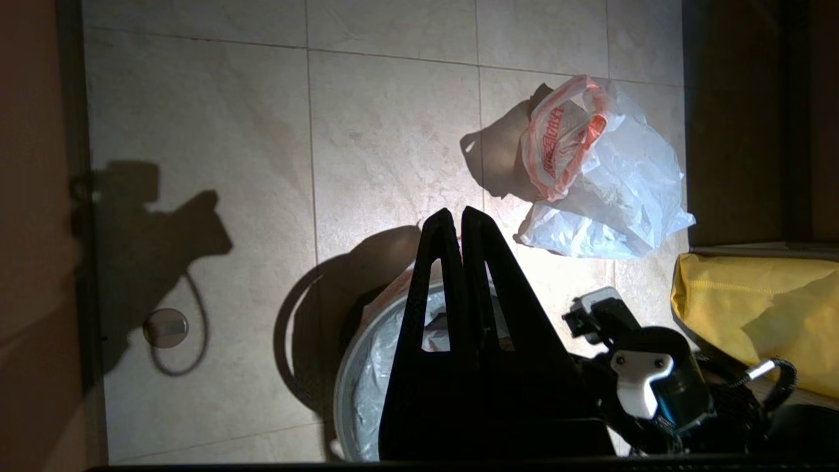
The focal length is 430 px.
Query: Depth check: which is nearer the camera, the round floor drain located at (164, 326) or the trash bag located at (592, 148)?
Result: The trash bag is in front.
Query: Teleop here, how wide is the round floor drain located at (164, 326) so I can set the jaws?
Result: Somewhere near 6.3 centimeters.
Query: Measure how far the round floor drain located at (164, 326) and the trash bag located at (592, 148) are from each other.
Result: I'd say 65.7 centimeters.
